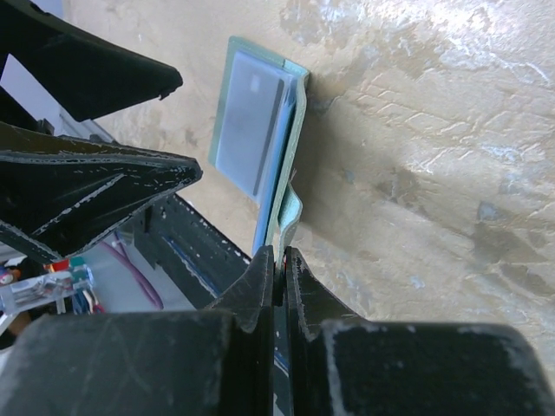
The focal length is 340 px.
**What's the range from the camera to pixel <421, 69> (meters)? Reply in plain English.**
Pixel <421, 69> sits 0.159 m from the camera.

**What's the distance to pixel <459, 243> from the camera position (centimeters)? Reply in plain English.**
The camera sees pixel <459, 243> at a depth of 16.3 cm.

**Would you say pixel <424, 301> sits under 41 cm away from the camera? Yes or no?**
yes

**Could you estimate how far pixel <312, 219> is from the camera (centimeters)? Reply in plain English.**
The range from the camera to pixel <312, 219> is 23.1 cm.

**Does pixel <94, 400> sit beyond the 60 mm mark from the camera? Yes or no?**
no

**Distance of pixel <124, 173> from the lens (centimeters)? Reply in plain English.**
From where the picture was taken, pixel <124, 173> is about 15.8 cm away.

